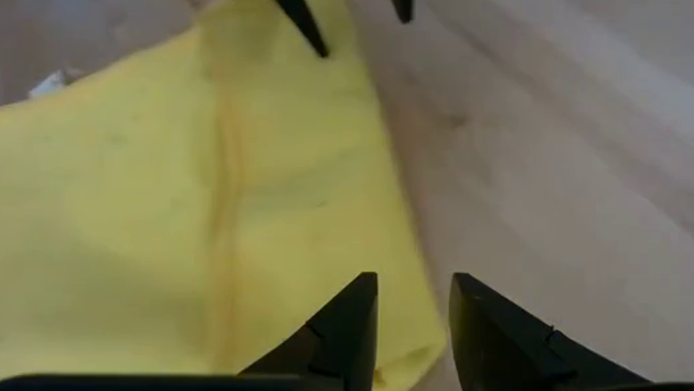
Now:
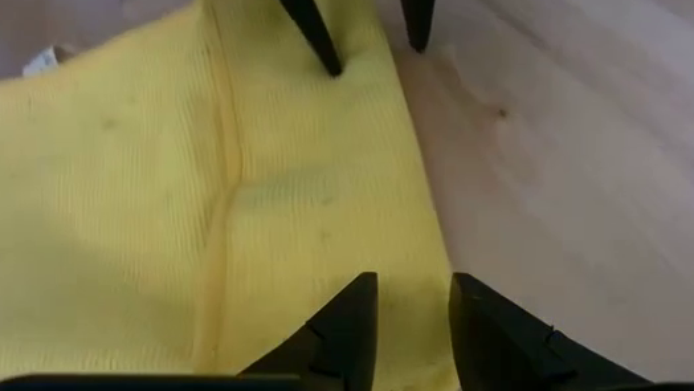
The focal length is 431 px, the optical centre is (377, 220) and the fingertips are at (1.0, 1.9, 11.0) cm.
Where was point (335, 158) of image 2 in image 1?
[326, 165]
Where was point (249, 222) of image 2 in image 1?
[252, 226]
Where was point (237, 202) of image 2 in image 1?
[241, 208]
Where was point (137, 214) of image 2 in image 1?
[146, 227]
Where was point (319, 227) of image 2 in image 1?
[315, 229]
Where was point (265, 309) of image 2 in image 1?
[269, 308]
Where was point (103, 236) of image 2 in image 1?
[117, 248]
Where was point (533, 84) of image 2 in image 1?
[490, 96]
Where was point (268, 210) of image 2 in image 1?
[268, 215]
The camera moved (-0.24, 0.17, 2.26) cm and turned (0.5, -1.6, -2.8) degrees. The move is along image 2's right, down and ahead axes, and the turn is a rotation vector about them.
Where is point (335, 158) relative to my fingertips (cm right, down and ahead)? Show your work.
Same point in image 1: (326, 165)
Lens distortion: small
Corrected for the turn = (326, 165) rotated by (-0.5, 1.6, 2.8) degrees = (341, 167)
Shift in y = 167 - 158 = 9 px, too small to triangulate
Estimated depth ~ 15.0 cm
Right of the camera = (x - centre x) * depth / focal length = (335 - 377) * 15.0 / 431 = -1.5 cm
Down from the camera = (y - centre y) * depth / focal length = (158 - 220) * 15.0 / 431 = -2.2 cm
Offset = (right, down, depth) - fingertips = (-1.5, -2.2, 15.0) - (1.0, 1.9, 11.0) = (-2.5, -4.1, 4.0) cm
Between the fingers? no
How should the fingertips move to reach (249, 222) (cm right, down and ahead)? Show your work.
Same point in image 1: (252, 226)
Lens distortion: small, but the parallax is too slight for a reliable depth
Estimated depth ~ 14.6 cm
Right of the camera = (x - centre x) * depth / focal length = (249 - 377) * 14.6 / 431 = -4.3 cm
Down from the camera = (y - centre y) * depth / focal length = (222 - 220) * 14.6 / 431 = 0.1 cm
Offset = (right, down, depth) - fingertips = (-4.3, 0.1, 14.6) - (1.0, 1.9, 11.0) = (-5.3, -1.8, 3.6) cm
Between the fingers? no
